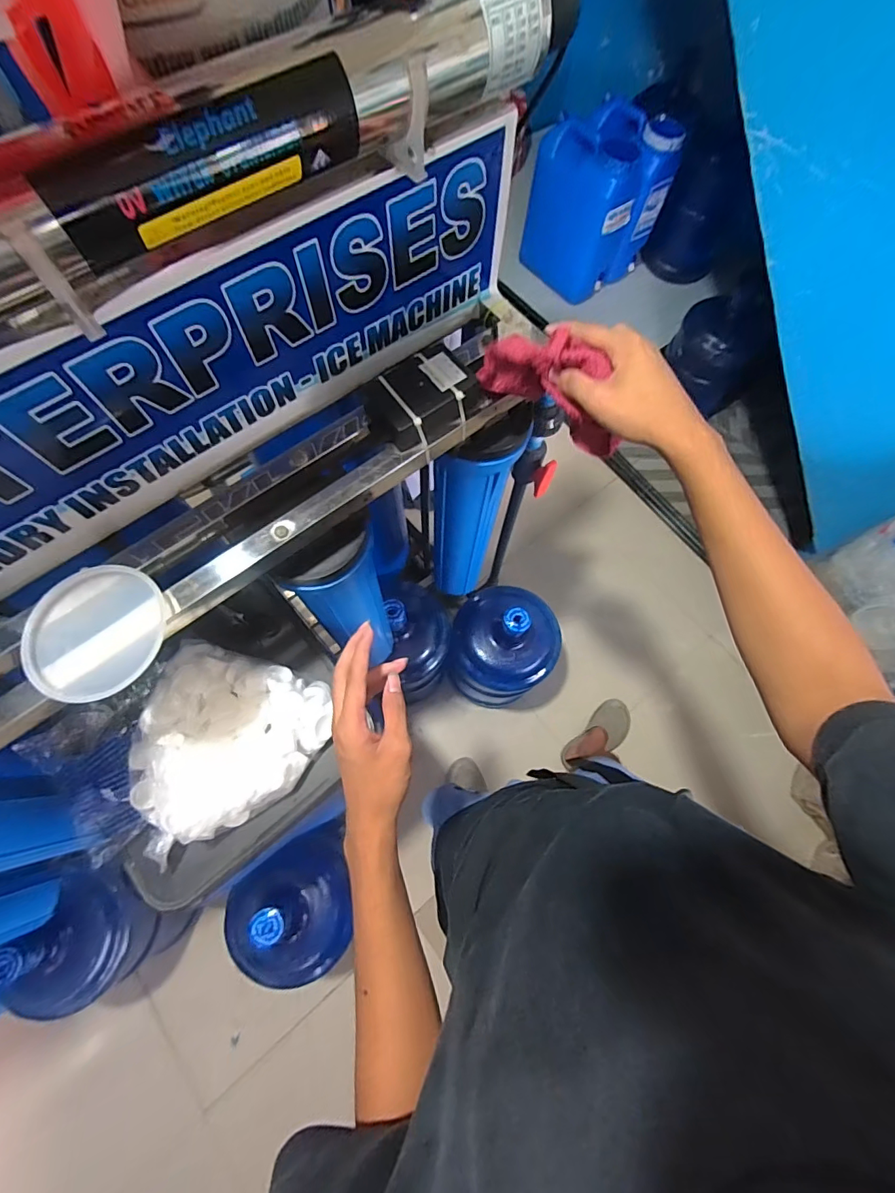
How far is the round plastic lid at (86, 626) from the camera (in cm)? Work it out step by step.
Edge pixels: (22, 632), (166, 632)
Physical span ~ 11.9 cm
Apparent span = 166 - 22 = 144 px
Focal length ~ 470 px
Distance = focal length * physical span / apparent span = 470 * 11.9 / 144 = 38.8 cm
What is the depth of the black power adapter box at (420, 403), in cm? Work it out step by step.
Edge pixels: (372, 426), (480, 359)
Physical span ~ 12.4 cm
Apparent span = sqrt((480 - 372)**2 + (426 - 359)**2) = 127 px
Distance = focal length * physical span / apparent span = 470 * 12.4 / 127 = 45.9 cm
